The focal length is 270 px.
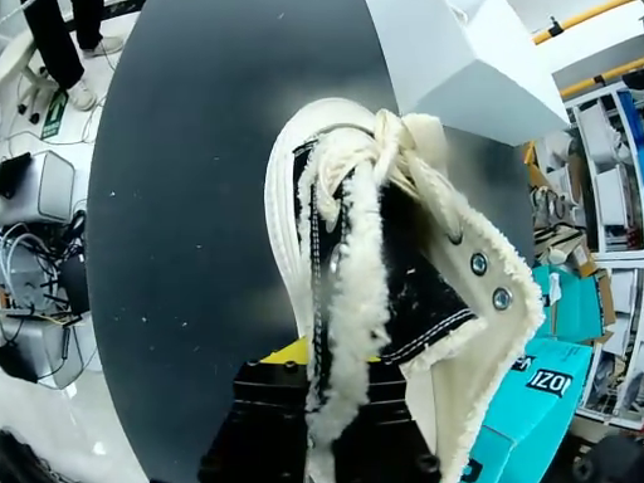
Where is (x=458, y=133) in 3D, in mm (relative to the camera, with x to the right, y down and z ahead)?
(203, -161, 335)

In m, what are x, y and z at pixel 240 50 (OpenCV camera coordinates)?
(-0.095, -0.222, 0.240)

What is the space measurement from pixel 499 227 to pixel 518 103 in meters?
0.199

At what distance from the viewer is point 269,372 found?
0.079 metres

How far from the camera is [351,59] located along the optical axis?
0.284 metres

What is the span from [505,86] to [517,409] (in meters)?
0.364

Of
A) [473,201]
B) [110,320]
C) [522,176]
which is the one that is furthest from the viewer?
[522,176]

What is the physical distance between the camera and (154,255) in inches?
8.16

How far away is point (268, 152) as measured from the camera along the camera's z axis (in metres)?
0.246

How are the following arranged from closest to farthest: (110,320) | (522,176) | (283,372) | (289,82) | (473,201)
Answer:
(283,372)
(110,320)
(289,82)
(473,201)
(522,176)

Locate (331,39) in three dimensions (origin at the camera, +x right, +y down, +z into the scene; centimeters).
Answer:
(1.2, -26.8, 27.7)

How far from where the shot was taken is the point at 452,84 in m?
0.220

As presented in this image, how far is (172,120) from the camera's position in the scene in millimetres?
217

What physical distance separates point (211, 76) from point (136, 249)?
0.645 ft

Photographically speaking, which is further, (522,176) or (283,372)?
(522,176)

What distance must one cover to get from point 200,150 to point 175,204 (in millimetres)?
57

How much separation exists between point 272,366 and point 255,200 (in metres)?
0.183

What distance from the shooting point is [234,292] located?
229mm

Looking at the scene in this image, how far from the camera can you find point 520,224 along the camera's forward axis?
1.238ft

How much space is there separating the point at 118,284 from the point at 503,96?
460mm

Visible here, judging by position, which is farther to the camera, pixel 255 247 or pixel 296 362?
pixel 255 247

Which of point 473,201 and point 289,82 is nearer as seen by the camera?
point 289,82

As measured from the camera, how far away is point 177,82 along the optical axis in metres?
0.218
